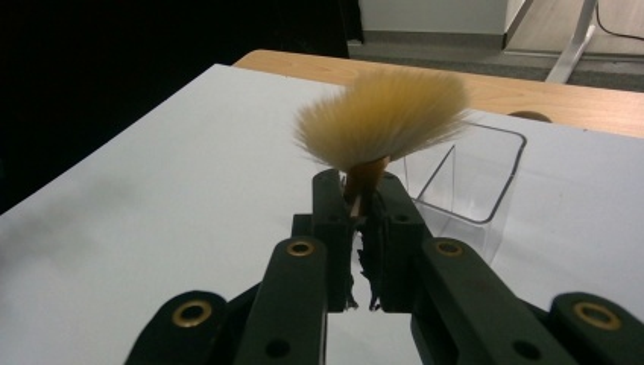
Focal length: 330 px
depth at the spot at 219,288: 29.6 cm
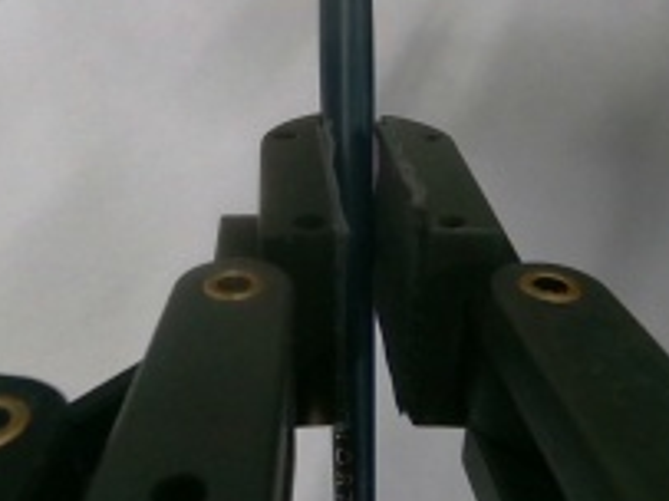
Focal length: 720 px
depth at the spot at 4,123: 22.4 cm
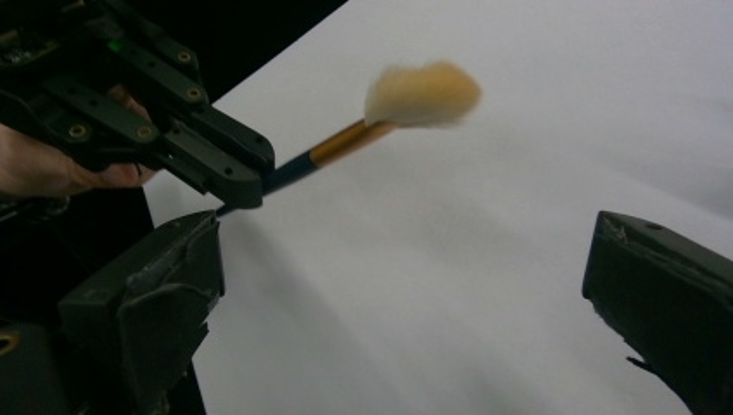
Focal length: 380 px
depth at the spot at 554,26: 30.0 cm
